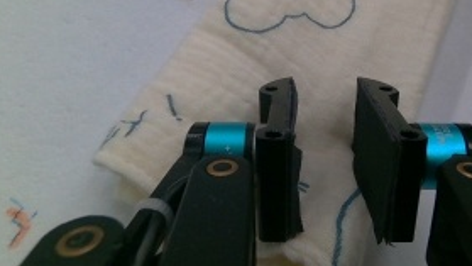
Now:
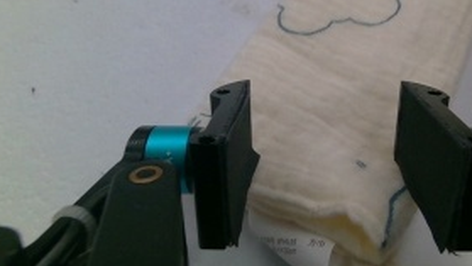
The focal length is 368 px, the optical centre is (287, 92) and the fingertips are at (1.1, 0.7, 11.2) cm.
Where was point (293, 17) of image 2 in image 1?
[242, 9]
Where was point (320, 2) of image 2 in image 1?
out of view
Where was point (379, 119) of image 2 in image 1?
[336, 123]
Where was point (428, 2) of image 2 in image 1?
out of view
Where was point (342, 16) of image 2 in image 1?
[297, 9]
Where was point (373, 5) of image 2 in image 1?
out of view
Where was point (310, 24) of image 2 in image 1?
[261, 19]
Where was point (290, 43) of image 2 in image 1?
[239, 43]
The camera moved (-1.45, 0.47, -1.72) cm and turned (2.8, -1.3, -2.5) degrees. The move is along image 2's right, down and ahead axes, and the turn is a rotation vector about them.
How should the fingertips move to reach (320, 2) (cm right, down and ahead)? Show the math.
In image 1: out of view, so can't triangulate
Depth ≈ 13.4 cm
Right of the camera = (x − centre x) × depth ÷ focal length = (320 − 287) × 13.4 ÷ 368 = 1.2 cm
Down from the camera = (y − centre y) × depth ÷ focal length = (2 − 92) × 13.4 ÷ 368 = -3.3 cm
Offset = (right, down, depth) − fingertips = (1.2, -3.3, 13.4) − (1.1, 0.7, 11.2) = (0.1, -4.0, 2.2) cm
Between the fingers? no
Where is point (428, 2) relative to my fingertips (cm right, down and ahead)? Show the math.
In image 1: out of view, so can't triangulate
Depth ≈ 14.6 cm
Right of the camera = (x − centre x) × depth ÷ focal length = (428 − 287) × 14.6 ÷ 368 = 5.6 cm
Down from the camera = (y − centre y) × depth ÷ focal length = (2 − 92) × 14.6 ÷ 368 = -3.6 cm
Offset = (right, down, depth) − fingertips = (5.6, -3.6, 14.6) − (1.1, 0.7, 11.2) = (4.5, -4.3, 3.4) cm
Between the fingers? no
